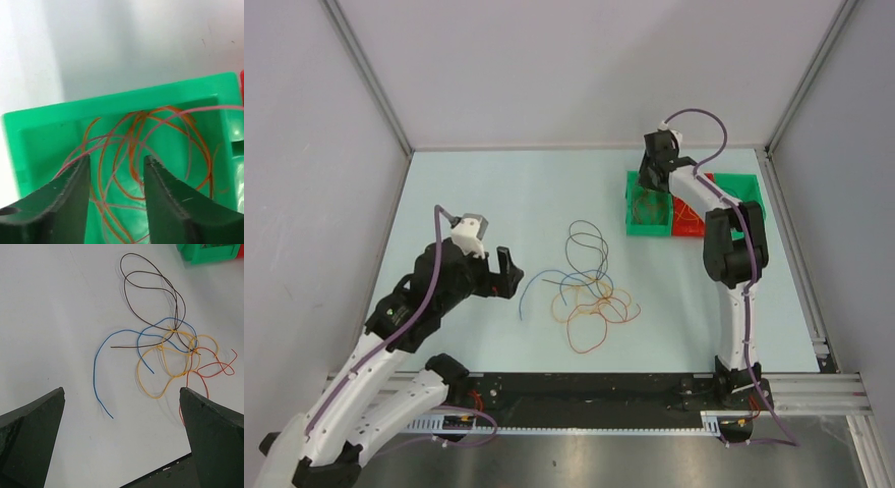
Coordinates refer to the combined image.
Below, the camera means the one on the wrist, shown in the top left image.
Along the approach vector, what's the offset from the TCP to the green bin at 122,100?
12 mm
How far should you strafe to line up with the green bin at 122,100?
right by 3 mm
